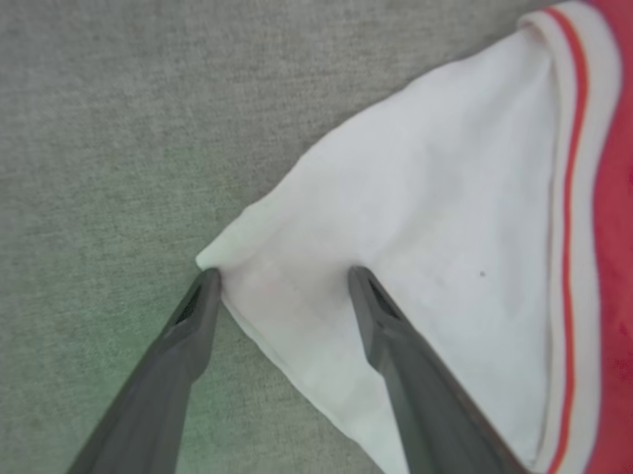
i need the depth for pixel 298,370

~10.3 centimetres

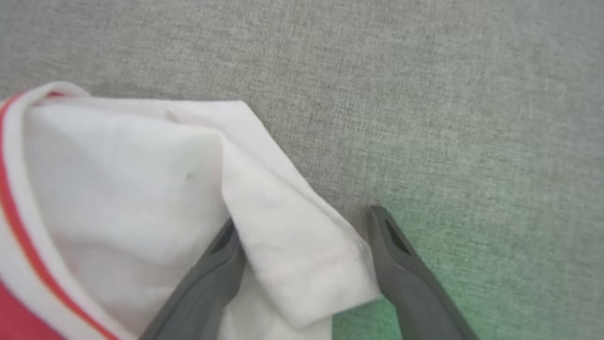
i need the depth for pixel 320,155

~9.8 centimetres

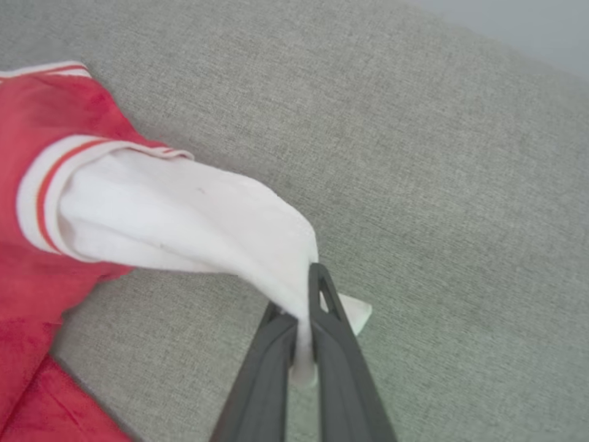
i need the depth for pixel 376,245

~15.6 centimetres

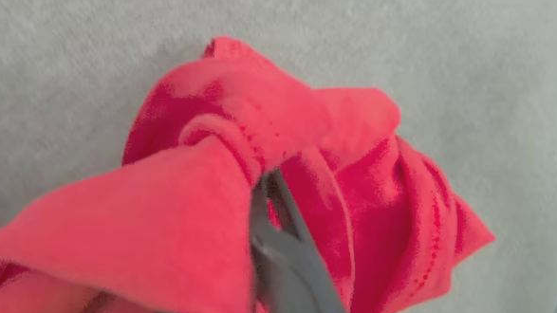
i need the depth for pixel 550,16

~39.8 centimetres

